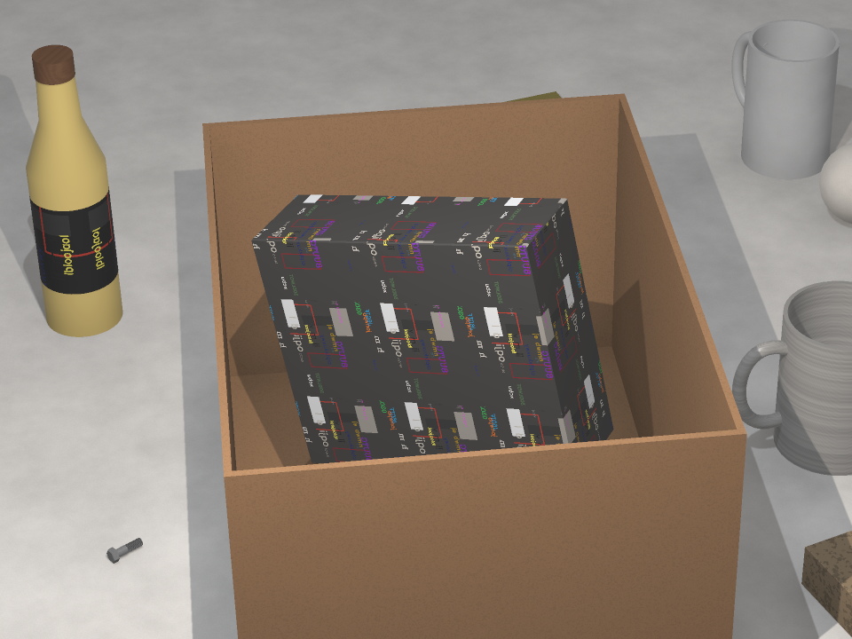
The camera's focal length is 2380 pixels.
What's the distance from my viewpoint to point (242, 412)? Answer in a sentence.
From the viewpoint of this photo, point (242, 412) is 175 cm away.
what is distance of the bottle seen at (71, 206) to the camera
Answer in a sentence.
The bottle seen at (71, 206) lies at roughly 177 cm from the camera.
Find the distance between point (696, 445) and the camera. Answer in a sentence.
The camera's distance to point (696, 445) comes out to 137 cm.
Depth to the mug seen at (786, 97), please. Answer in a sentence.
The photo places the mug seen at (786, 97) at a depth of 197 cm.
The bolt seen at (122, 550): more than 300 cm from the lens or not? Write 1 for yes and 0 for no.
0
